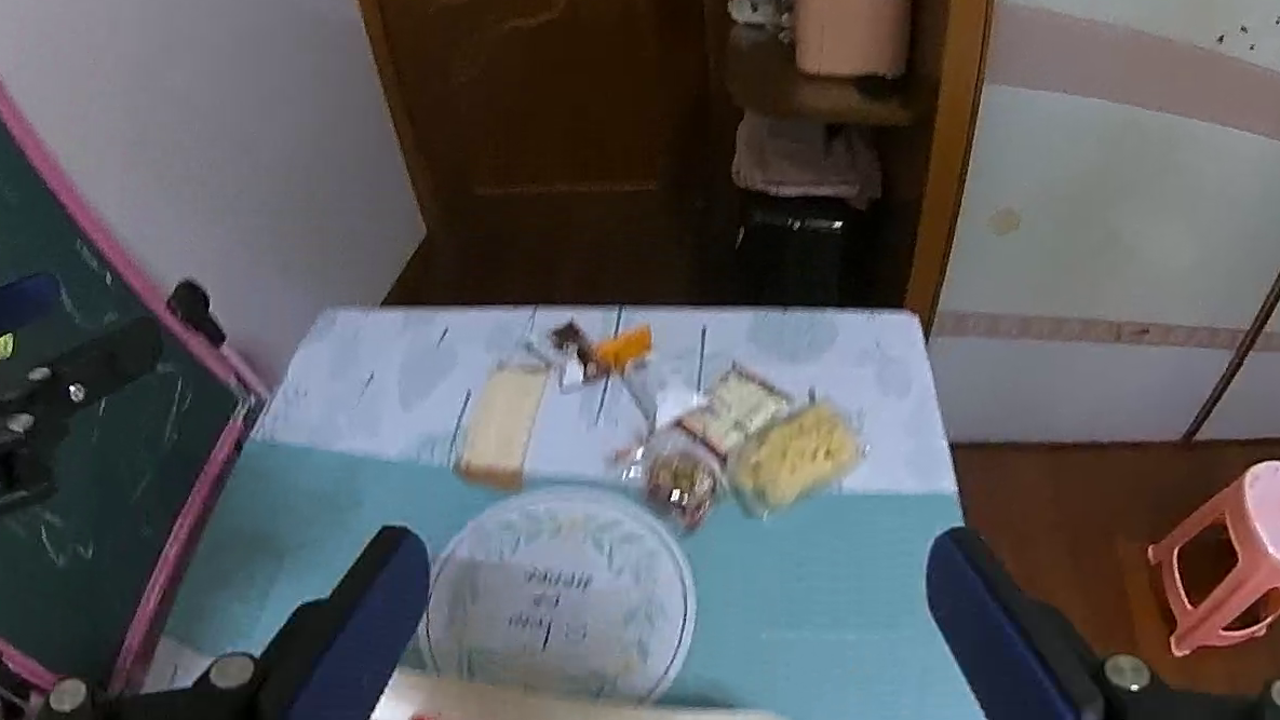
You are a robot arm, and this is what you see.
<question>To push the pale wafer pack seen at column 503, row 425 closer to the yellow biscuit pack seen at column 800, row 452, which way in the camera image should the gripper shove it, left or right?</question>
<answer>Right</answer>
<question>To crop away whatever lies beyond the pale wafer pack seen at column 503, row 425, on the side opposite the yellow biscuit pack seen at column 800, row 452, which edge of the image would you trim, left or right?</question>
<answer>Left</answer>
